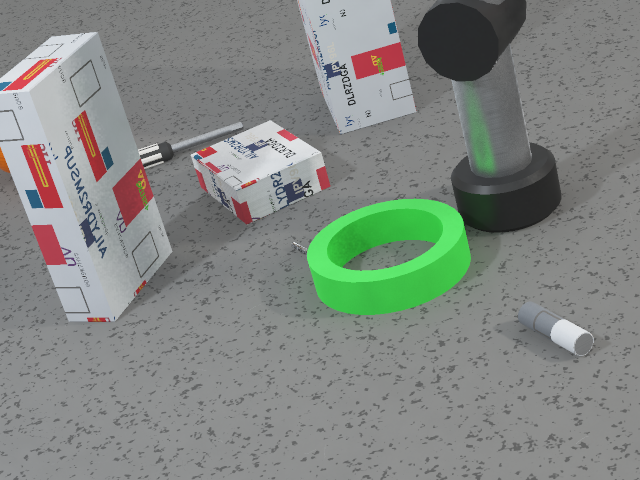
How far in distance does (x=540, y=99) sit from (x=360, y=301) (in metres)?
0.297

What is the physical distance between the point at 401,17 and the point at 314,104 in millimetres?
181

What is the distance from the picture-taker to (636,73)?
1071mm

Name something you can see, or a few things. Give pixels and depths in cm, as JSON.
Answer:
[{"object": "battery", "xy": [555, 328], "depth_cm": 77.6}]

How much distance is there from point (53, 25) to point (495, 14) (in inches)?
32.58

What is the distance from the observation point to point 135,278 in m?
0.955

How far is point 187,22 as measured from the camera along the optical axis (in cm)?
144.9

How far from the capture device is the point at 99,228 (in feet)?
3.008

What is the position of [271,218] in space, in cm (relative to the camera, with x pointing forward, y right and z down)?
(100.9, -3.5, -1.6)

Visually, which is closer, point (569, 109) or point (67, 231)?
point (67, 231)

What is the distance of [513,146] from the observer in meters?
0.893

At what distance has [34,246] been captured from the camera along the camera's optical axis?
1.066 meters

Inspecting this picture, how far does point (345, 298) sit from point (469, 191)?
0.367ft

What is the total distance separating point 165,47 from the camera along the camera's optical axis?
4.584 feet

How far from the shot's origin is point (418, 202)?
922 mm

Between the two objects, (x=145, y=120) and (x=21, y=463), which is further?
(x=145, y=120)

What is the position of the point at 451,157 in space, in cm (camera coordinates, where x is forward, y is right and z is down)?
(102.3, 9.6, -6.0)

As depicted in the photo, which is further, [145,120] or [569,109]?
[145,120]
